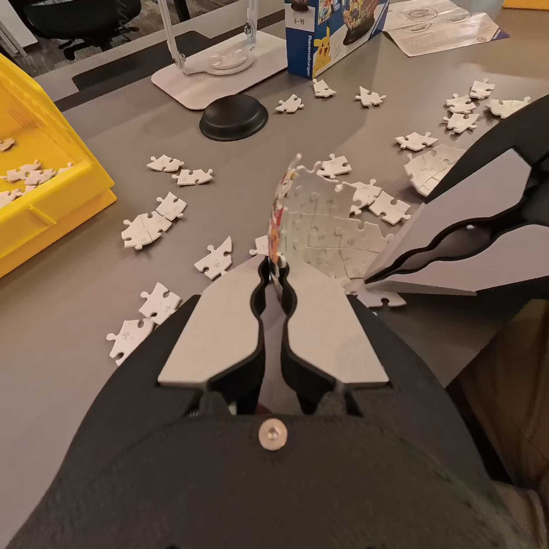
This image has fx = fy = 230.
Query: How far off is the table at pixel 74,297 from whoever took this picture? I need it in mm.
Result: around 200 millimeters
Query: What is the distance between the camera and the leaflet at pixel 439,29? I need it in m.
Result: around 0.366 meters
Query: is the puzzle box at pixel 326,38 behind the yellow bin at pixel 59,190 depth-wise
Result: yes
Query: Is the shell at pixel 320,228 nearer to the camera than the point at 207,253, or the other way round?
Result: the shell at pixel 320,228
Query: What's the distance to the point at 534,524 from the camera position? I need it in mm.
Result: around 159 millimeters
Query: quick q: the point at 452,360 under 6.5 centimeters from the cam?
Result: no
